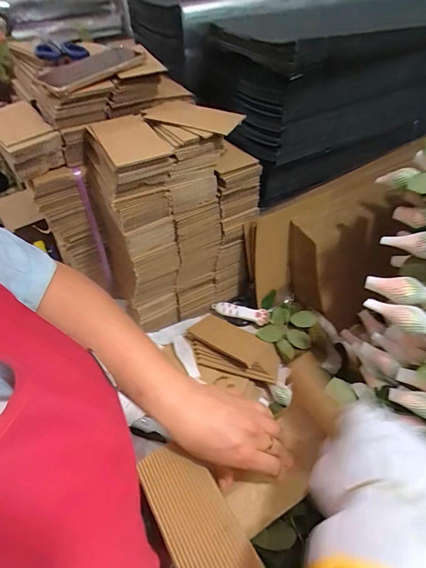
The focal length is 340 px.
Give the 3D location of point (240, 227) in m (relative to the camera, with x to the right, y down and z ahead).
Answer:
(0.050, -0.103, 0.613)

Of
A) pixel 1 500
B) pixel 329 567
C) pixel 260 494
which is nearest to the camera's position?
pixel 1 500

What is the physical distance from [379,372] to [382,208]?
12.83 inches

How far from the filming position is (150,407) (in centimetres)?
31.8

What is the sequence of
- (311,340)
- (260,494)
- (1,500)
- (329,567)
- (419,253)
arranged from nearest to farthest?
1. (1,500)
2. (329,567)
3. (260,494)
4. (419,253)
5. (311,340)

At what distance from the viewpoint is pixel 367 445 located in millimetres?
258

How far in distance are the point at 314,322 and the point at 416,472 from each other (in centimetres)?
41.6

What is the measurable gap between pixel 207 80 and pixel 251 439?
57.9cm

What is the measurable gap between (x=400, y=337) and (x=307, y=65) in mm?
380

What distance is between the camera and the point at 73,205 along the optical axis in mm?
570

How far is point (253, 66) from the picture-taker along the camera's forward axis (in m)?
0.484

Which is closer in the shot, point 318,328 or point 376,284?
point 376,284

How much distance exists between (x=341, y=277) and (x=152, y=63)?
0.485 meters

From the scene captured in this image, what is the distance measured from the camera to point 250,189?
1.913ft

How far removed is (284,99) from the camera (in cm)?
48.8

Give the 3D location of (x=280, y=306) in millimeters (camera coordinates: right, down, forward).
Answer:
(138, 46, 690)

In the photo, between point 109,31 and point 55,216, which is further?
point 109,31

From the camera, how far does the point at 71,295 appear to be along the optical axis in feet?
1.115

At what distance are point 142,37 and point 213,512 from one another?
2.558 ft

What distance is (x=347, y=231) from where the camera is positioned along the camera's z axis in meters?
0.604

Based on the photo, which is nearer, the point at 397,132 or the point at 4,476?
the point at 4,476

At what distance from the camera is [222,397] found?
340 millimetres

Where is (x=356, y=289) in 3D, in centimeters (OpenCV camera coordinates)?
(26.6, 0.9, 62.4)
